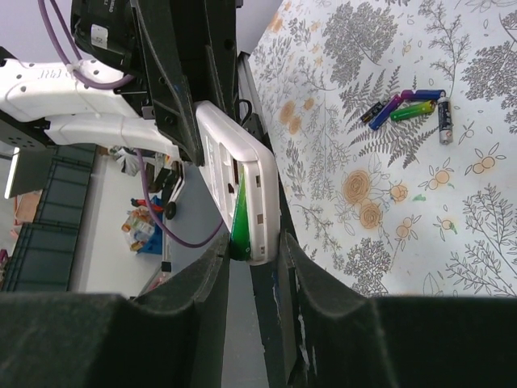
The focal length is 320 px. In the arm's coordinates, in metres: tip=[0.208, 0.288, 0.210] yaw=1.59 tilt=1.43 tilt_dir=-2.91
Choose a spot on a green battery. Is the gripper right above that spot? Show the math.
Green battery: at (424, 108)
Going straight down, the gripper lands at: (464, 282)
Offset right in the picture ≈ 0.012 m (as if seen from straight overhead; perspective puts the point's pixel left of the landing spot)
Offset up in the picture ≈ 0.159 m
Picture right, in the arm's axes = (cos(yaw), sin(yaw)) = (cos(1.59), sin(1.59)) = (-0.019, 1.000)
Picture up, in the arm's axes = (-sin(yaw), cos(yaw)) = (-1.000, -0.019)
Move = offset right · picture right + offset up · picture up = 0.012 · (-0.019, 1.000) + 0.159 · (-1.000, -0.019) = (-0.159, 0.009) m
Goal = tip + move = (0.208, 0.288) + (-0.159, 0.009) = (0.049, 0.297) m
Distance to move = √((-0.159)² + 0.009²) = 0.159 m
Lined up (within 0.02 m)? 0.159 ≥ 0.02, so no
